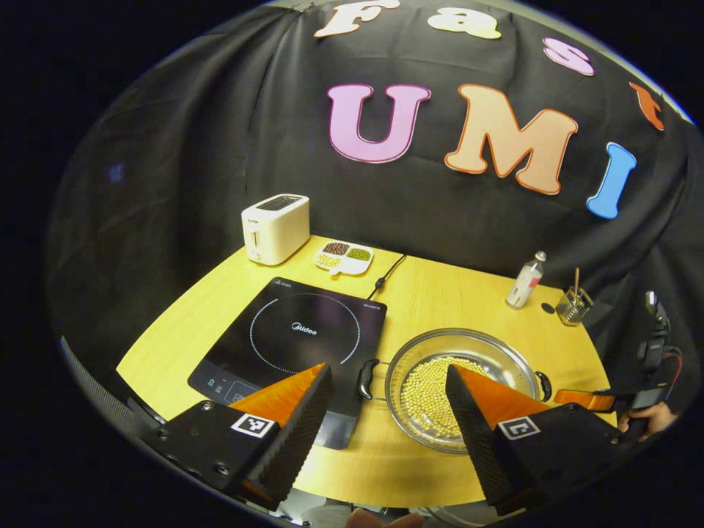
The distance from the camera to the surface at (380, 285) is 0.539 m.
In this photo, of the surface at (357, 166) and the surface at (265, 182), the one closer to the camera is the surface at (357, 166).
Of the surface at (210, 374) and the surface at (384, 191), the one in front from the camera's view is the surface at (210, 374).
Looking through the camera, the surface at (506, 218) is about 0.537 m away.
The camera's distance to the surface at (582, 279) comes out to 0.522 m.
